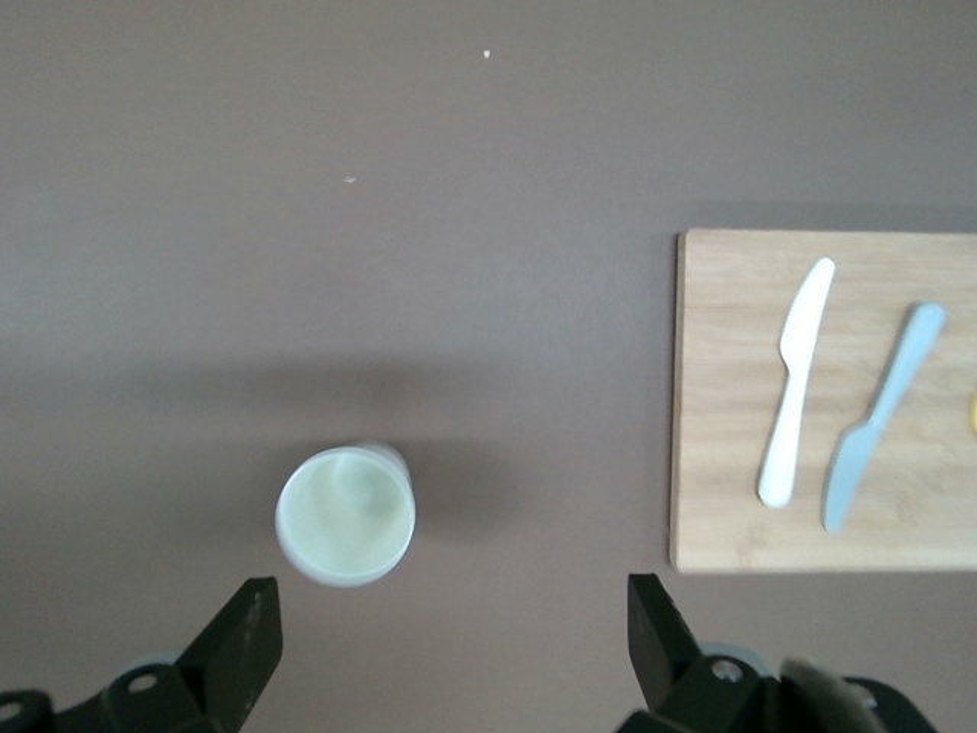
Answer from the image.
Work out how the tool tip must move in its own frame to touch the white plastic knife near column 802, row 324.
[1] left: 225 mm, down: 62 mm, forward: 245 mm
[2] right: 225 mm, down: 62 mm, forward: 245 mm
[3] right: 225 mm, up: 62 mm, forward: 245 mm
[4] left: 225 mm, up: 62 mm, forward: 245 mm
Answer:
[3]
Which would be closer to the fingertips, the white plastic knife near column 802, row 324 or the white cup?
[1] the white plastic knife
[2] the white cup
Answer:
[2]
